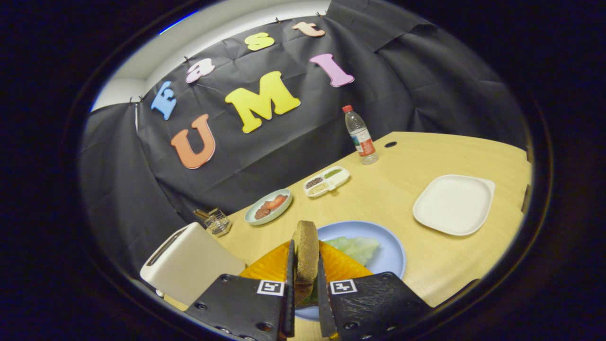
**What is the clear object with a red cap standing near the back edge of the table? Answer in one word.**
Bottle

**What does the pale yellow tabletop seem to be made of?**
It seems to be made of wood or a wood-look laminate.

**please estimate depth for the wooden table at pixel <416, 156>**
Approx. 15.4 inches.

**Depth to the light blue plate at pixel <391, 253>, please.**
Approx. 6.0 inches.

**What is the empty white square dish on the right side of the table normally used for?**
It is normally used for holding or serving food.

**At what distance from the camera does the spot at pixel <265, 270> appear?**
Approx. 3.2 inches.

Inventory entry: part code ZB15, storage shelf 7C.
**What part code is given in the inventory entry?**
Part code ZB15

